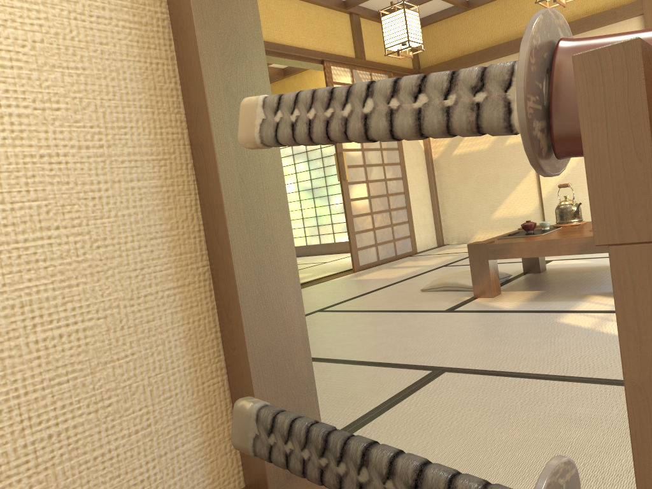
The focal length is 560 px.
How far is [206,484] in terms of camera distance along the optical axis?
3.77 feet

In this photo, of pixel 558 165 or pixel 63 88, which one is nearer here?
pixel 558 165

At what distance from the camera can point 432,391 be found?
2021mm

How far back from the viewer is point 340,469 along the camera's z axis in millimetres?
421

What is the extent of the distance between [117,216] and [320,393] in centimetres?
135

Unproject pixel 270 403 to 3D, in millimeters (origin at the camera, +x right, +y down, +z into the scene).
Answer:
(-117, 337, 1197)

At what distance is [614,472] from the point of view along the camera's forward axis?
1.30 metres

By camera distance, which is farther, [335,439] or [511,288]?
[511,288]

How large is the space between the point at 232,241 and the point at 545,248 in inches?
102

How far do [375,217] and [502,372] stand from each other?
14.4ft

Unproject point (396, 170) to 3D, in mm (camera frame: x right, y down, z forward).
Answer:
(863, -901, 6860)

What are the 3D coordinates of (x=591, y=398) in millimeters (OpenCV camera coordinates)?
(820, 476, 1742)

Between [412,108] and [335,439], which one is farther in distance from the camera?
[335,439]

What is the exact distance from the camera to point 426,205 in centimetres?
755

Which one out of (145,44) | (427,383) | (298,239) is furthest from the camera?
(298,239)

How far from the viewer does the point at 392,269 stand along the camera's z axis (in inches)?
229

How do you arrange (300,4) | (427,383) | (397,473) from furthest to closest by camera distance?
(300,4) > (427,383) > (397,473)

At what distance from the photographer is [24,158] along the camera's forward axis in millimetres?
924

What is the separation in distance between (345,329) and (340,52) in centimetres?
406

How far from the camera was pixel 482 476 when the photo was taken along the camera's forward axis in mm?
1372

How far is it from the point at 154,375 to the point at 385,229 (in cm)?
561

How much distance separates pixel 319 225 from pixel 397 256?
2.59 metres

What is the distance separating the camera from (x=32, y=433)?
35.5 inches
